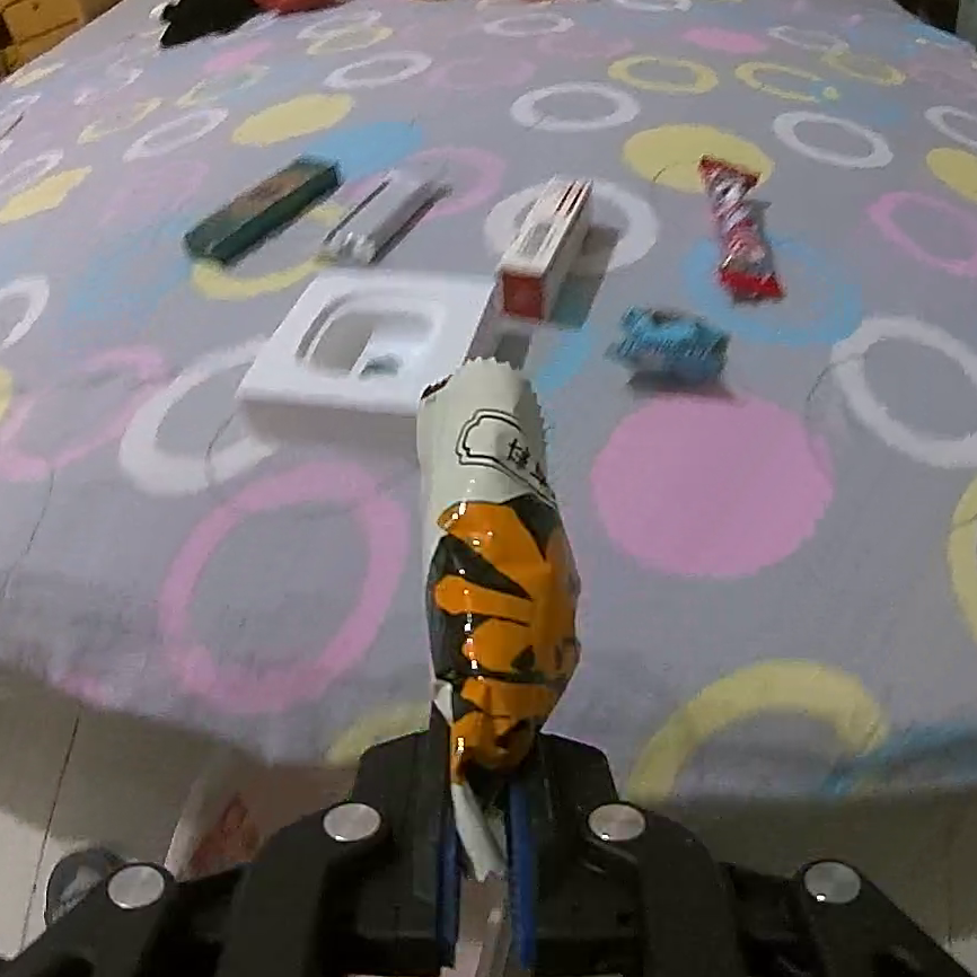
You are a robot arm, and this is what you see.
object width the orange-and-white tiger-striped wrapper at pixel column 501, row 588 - 2.0 centimetres
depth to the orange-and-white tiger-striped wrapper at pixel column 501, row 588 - 8.8 centimetres
